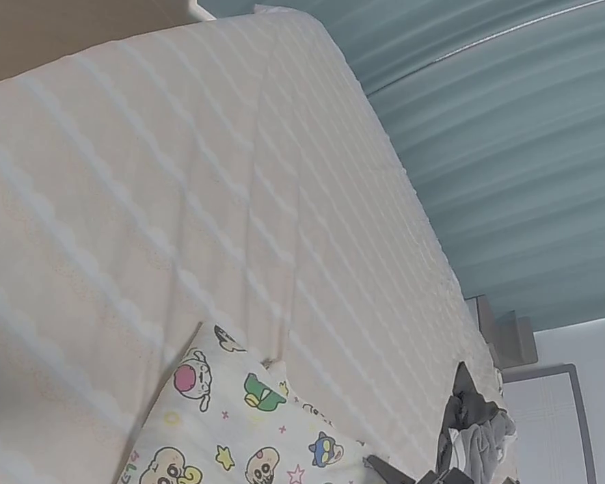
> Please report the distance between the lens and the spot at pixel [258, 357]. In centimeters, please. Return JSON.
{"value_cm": 39.3}
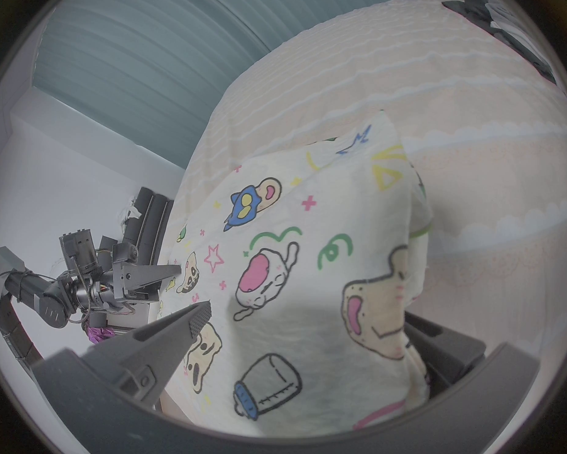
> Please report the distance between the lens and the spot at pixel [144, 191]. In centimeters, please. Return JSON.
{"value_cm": 137.6}
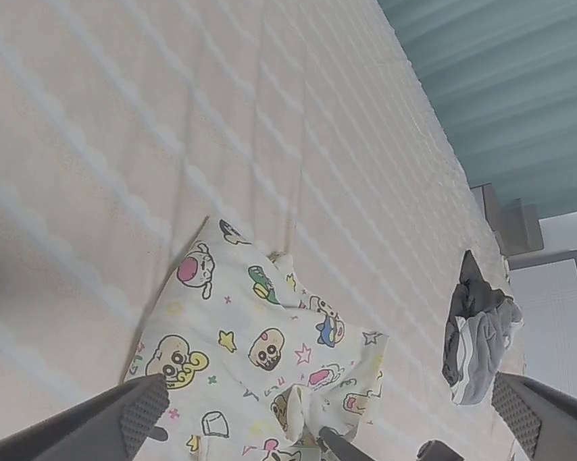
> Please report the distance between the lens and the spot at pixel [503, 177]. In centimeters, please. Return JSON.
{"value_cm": 174.6}
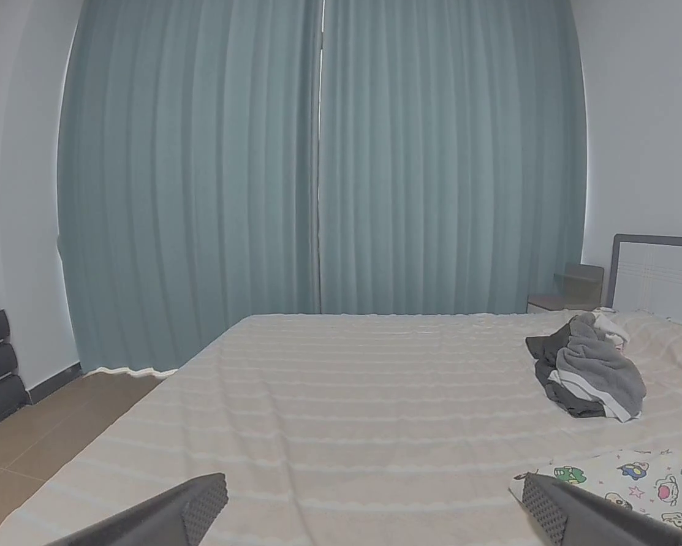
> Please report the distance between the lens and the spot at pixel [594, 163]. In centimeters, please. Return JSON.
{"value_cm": 160.1}
